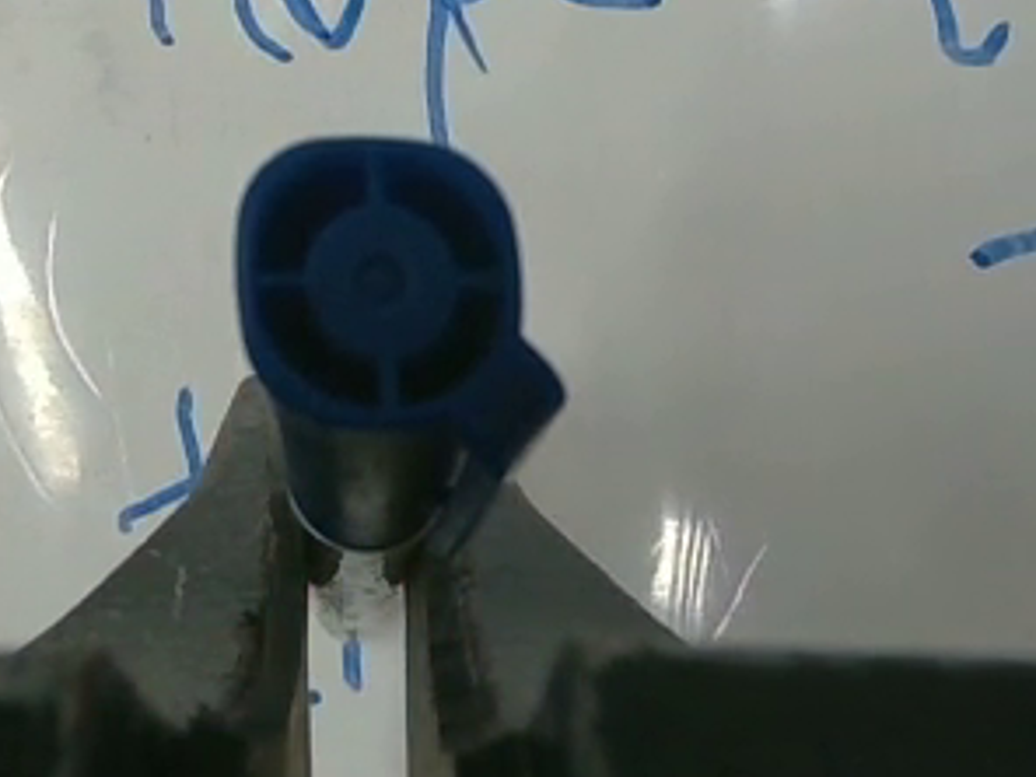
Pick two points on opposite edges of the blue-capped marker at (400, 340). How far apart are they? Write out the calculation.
Actual size ≈ 1.2 cm
Edge pixels: (263, 382), (518, 306)
Size in pixels = √((518 - 263)² + (382 - 306)²) = 266 px
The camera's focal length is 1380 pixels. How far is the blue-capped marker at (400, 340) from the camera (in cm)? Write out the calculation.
Distance from the camera = focal length · actual size / size in pixels = 1380 · 1.2 / 266 = 6.2 cm
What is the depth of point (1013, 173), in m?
0.17
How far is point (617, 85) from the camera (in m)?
0.19
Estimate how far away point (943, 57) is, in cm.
17.6
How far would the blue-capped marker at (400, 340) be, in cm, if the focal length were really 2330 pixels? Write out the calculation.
Distance from the camera = focal length · actual size / size in pixels = 2330 · 1.2 / 266 = 10.5 cm
